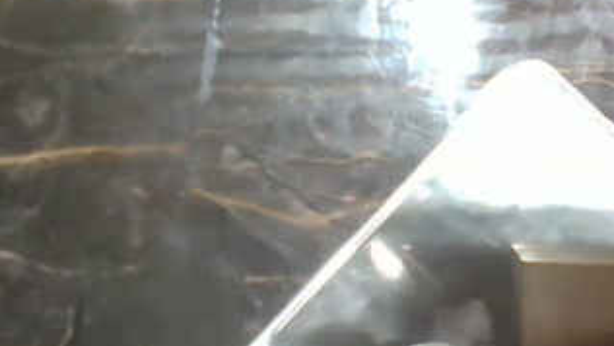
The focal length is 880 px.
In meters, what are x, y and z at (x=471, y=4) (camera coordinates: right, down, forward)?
(0.044, -0.045, 0.230)

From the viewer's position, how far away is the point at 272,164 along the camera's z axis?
0.789 feet

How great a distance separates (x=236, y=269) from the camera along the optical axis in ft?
0.799

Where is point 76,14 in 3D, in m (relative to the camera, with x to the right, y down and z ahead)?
(-0.061, -0.043, 0.244)

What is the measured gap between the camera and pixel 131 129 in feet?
0.803

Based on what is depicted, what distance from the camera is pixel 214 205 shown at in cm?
24.3

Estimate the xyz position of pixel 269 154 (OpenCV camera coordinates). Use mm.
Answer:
(-10, -5, 240)

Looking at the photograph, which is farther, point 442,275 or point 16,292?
point 16,292

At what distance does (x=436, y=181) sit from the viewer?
0.753 feet

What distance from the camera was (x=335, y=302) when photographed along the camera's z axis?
0.232m

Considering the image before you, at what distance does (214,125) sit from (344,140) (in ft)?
0.115

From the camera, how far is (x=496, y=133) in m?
0.228

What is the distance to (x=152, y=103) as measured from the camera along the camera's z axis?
0.243m

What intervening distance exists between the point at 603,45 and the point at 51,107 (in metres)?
0.149

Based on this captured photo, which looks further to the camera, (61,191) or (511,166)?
(61,191)

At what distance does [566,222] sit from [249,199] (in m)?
0.085

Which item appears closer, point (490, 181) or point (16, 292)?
point (490, 181)

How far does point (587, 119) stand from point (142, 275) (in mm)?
126

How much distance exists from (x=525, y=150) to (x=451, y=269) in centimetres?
3.7

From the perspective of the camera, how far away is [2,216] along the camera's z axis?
0.824 ft

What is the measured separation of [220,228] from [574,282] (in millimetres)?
98
